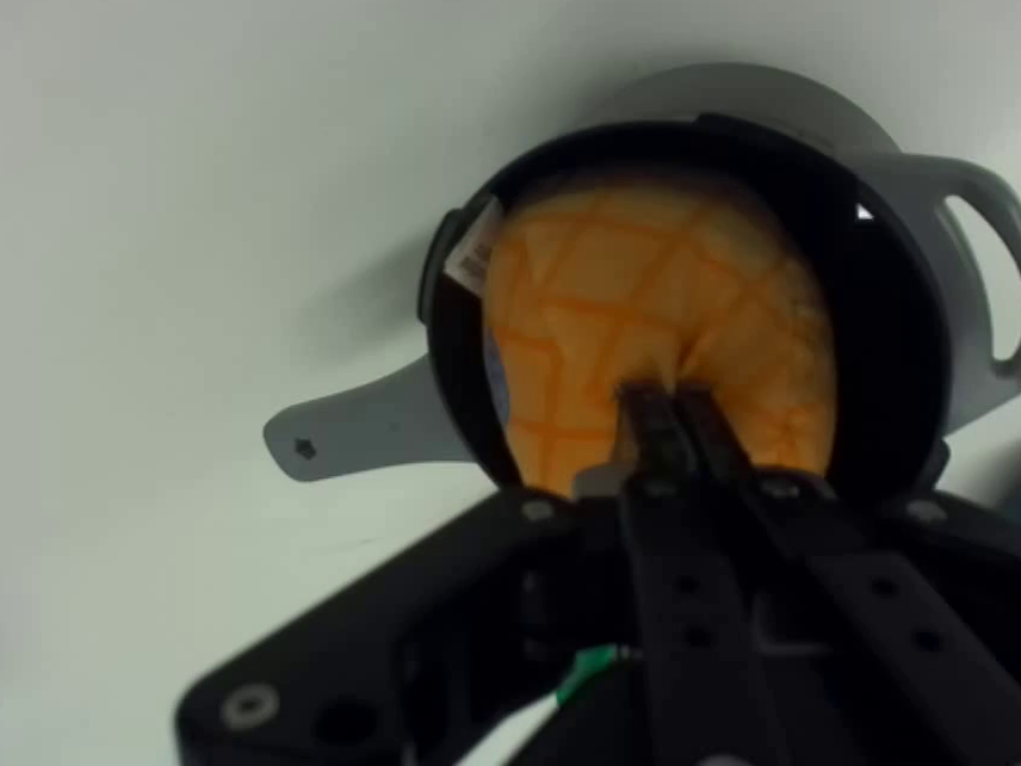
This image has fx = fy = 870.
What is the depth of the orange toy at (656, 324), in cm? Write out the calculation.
Actual size ≈ 6.7 cm
Endpoints: (493, 339), (826, 310)
Apparent size = √((826 - 493)² + (339 - 310)²) = 334 px
Distance = focal length × actual size / apparent size = 870 × 6.7 / 334 = 17.5 cm
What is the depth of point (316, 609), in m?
0.101
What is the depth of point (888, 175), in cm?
16.7
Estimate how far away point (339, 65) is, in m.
0.275
